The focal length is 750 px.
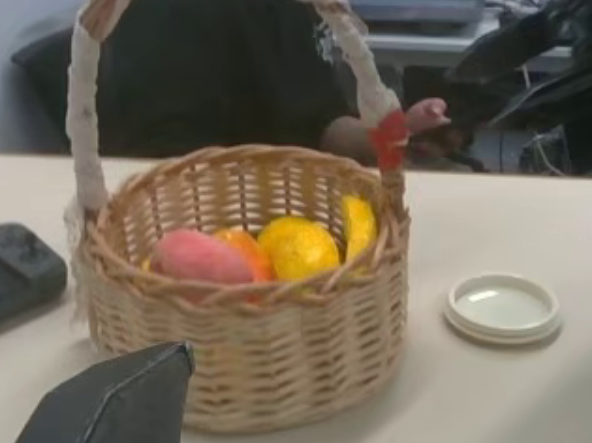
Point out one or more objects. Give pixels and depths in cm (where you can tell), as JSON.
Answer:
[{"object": "person", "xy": [265, 25]}, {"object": "rounded yellow fruit", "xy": [299, 244], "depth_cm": 47.1}]

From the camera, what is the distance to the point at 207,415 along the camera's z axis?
393 millimetres

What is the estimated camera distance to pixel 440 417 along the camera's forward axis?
1.347ft

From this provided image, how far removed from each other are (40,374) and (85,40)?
0.710 ft

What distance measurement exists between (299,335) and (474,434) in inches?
4.63

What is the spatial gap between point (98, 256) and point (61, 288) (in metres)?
0.17

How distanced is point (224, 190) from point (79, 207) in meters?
0.12

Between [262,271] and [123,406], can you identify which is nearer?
[123,406]

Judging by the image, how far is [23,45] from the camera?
99.2cm

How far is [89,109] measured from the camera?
15.44 inches

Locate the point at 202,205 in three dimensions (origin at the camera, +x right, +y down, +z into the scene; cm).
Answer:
(-6.4, -1.0, 52.6)

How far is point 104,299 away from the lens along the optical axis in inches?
15.59

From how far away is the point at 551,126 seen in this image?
0.39m

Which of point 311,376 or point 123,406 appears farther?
point 311,376

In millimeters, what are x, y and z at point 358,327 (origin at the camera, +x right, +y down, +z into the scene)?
(33, 56, 389)

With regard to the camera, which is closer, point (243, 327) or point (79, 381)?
point (79, 381)

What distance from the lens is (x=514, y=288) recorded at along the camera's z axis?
54.2cm

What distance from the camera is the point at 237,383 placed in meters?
0.38
